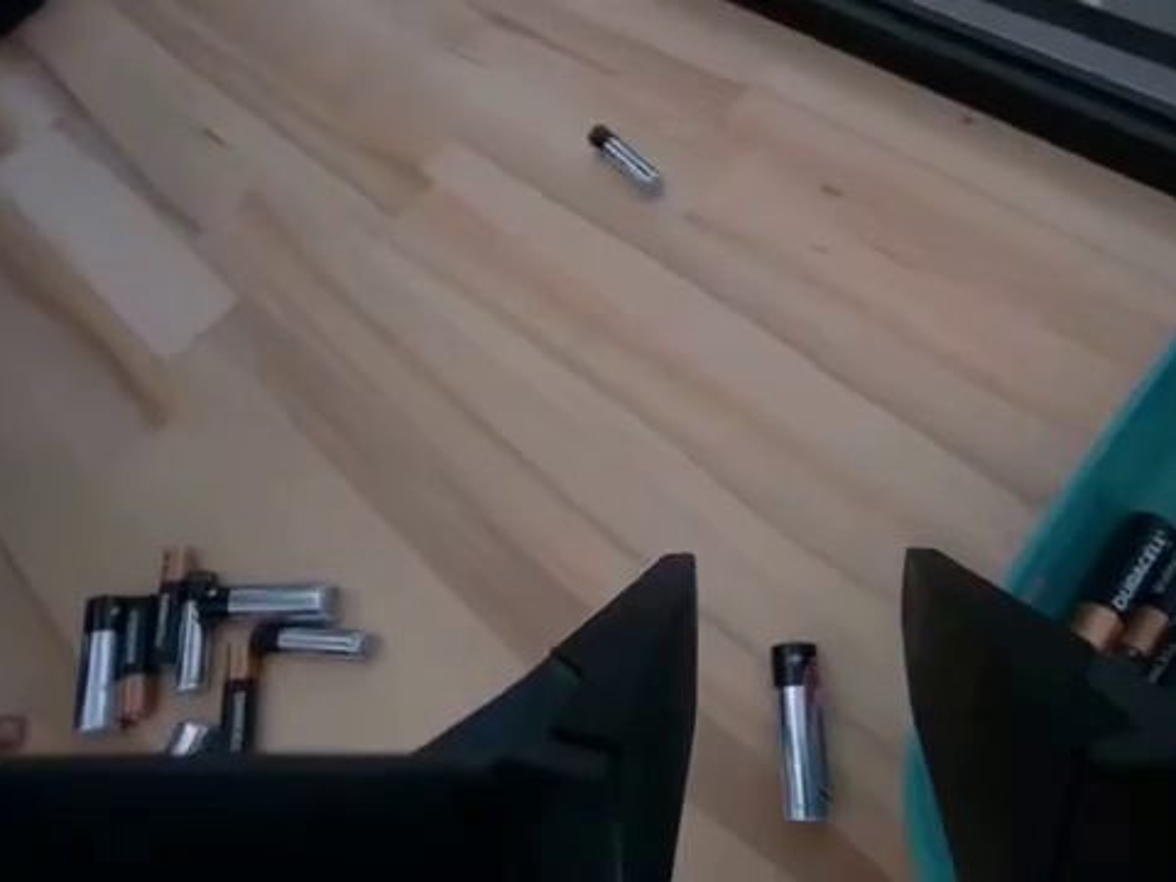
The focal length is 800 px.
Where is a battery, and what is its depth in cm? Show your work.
Location: (792, 657)
Endpoints: (793, 642), (809, 822)
Size in pixels = √((809 − 793)² + (822 − 642)²) = 181 px
Real size ≈ 4.9 cm
Distance = focal length × real size / size in pixels = 800 × 4.9 / 181 = 21.7 cm
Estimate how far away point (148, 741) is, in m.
0.274
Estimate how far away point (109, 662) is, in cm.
27.9
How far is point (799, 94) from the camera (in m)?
0.343
